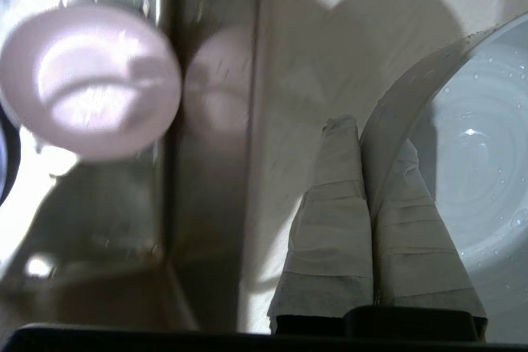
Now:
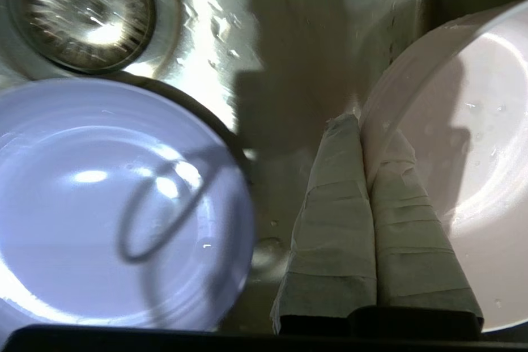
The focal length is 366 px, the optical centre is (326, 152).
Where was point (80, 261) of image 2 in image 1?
out of view
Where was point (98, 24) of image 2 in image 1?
out of view
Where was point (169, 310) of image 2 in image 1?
out of view
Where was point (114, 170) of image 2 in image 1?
out of view
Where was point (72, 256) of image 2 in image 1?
out of view
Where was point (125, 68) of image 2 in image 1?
out of view
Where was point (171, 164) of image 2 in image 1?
out of view
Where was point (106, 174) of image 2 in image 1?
out of view
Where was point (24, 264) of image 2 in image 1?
out of view
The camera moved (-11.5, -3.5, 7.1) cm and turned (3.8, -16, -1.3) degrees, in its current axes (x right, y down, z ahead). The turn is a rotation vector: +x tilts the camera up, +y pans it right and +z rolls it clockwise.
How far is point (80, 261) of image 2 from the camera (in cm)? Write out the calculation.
In image 1: out of view, so can't triangulate
Depth by eye ≈ 26.0 cm
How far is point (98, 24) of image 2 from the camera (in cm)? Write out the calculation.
In image 1: out of view, so can't triangulate
Depth by eye ≈ 25.1 cm
